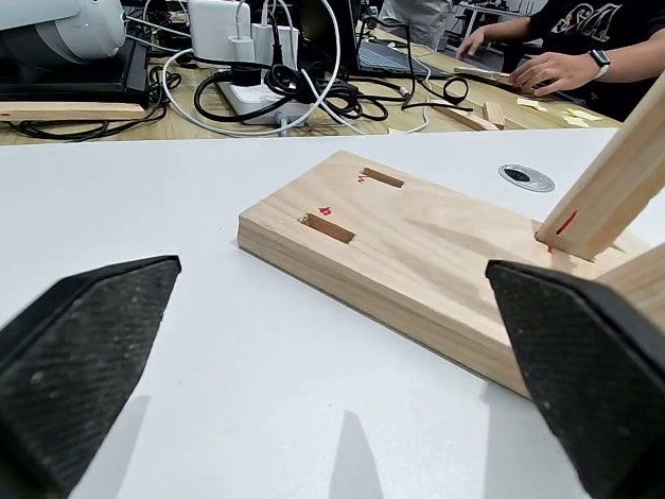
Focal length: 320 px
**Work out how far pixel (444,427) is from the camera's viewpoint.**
about 147 mm

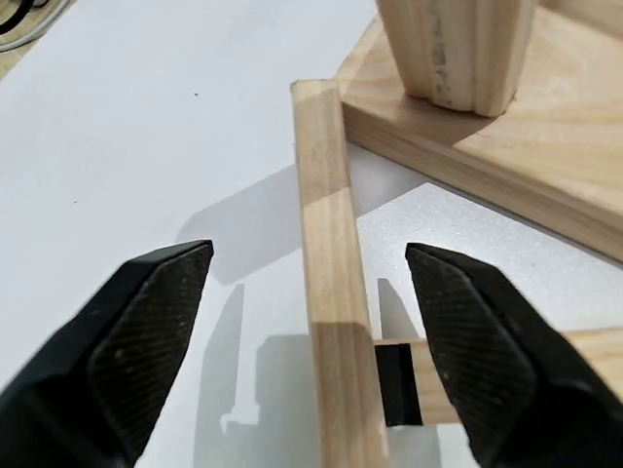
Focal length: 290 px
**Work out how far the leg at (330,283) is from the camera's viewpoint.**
about 101 mm

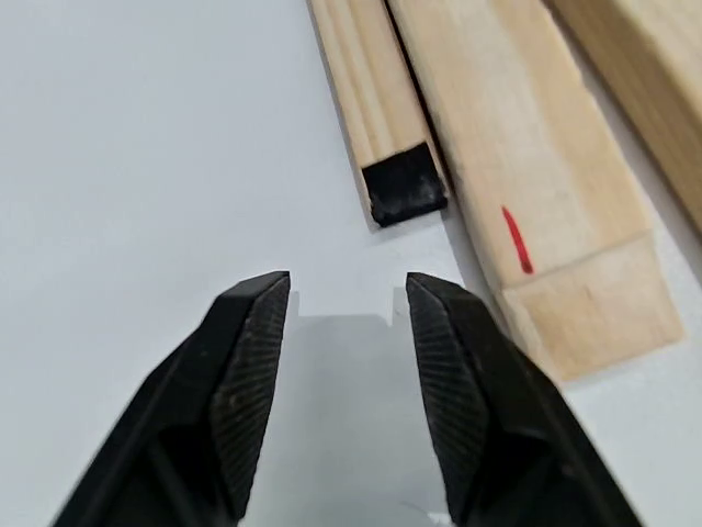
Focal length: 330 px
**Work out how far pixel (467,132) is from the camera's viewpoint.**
about 107 mm

